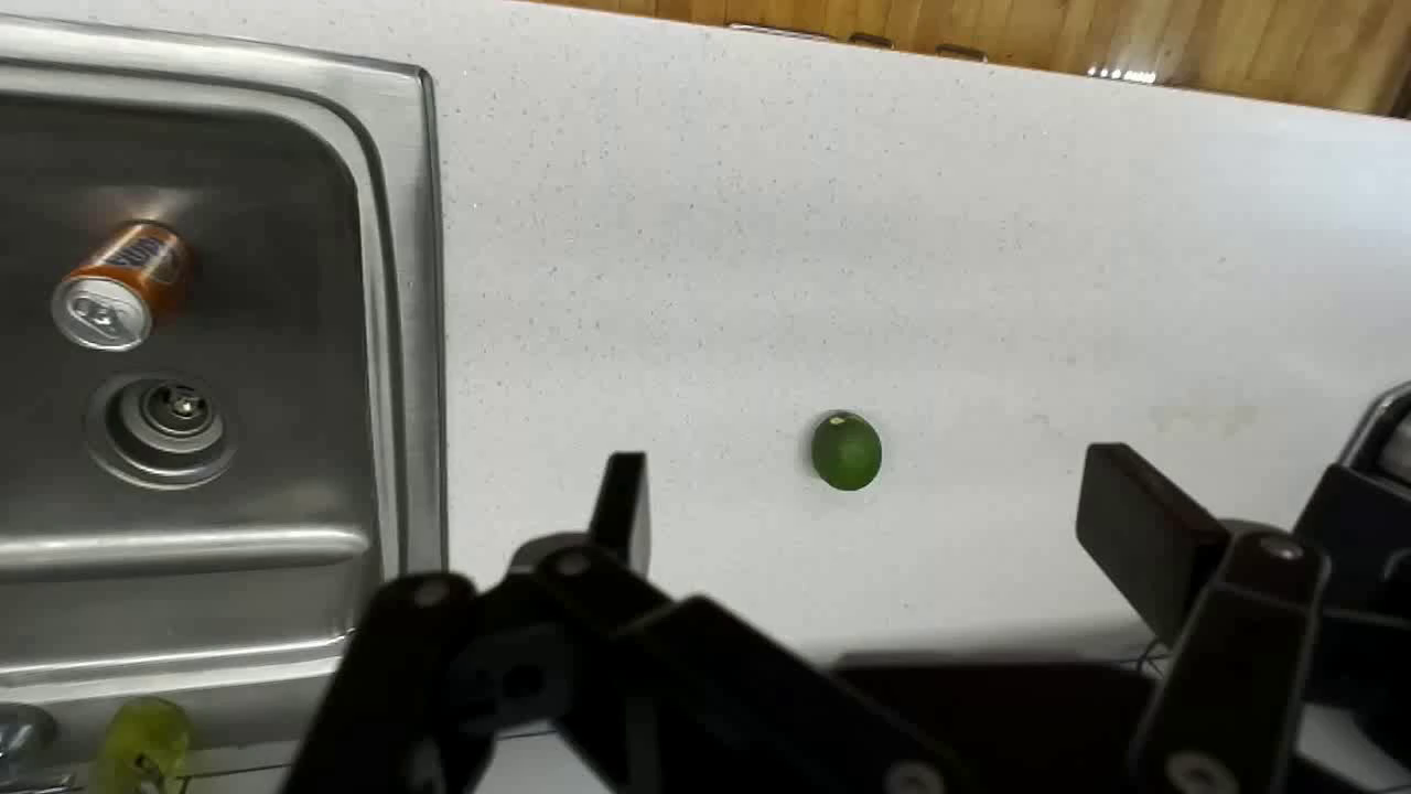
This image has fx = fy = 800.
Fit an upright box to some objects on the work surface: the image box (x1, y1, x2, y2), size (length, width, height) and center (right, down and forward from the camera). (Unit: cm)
- green lime: [811, 411, 882, 491], [5.7, 4.5, 4.7], [11.4, 4.0, 66.2] cm

